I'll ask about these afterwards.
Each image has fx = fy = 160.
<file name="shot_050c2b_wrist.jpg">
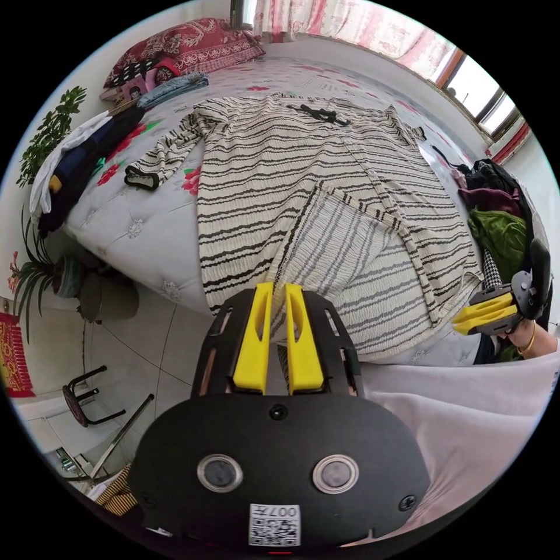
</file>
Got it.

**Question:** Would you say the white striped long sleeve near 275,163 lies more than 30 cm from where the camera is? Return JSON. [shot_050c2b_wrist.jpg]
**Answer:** {"answer": false}

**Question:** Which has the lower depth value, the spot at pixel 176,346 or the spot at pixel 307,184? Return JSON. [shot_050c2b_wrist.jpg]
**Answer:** {"answer": "spot at pixel 307,184"}

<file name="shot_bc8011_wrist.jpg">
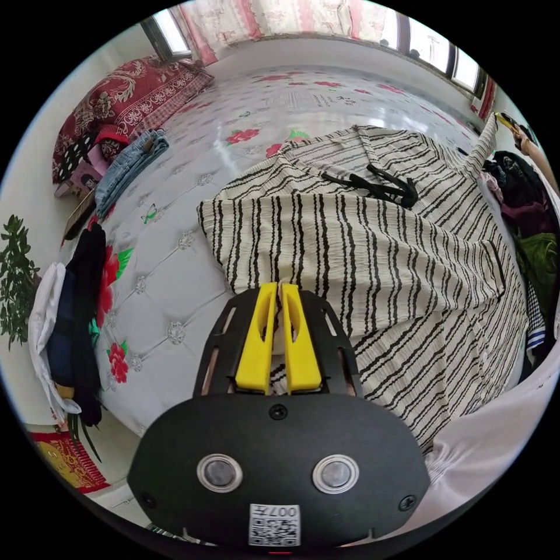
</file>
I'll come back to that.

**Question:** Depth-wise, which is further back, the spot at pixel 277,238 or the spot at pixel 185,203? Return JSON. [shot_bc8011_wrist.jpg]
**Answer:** {"answer": "spot at pixel 185,203"}

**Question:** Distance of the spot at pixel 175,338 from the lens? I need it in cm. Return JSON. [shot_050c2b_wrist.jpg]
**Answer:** {"answer_cm": 85.8}

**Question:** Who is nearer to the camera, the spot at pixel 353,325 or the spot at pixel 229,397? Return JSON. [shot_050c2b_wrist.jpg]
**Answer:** {"answer": "spot at pixel 229,397"}

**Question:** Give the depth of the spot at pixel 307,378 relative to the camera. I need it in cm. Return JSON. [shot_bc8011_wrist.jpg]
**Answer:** {"answer_cm": 6.1}

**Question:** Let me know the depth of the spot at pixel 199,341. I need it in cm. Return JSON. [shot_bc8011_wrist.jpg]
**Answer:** {"answer_cm": 18.5}

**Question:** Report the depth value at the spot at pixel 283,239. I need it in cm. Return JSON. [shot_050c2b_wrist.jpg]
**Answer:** {"answer_cm": 18.3}

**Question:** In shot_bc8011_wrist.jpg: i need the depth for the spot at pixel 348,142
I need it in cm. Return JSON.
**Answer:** {"answer_cm": 24.1}

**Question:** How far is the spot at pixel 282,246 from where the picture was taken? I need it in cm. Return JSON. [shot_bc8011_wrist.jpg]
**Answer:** {"answer_cm": 19.0}

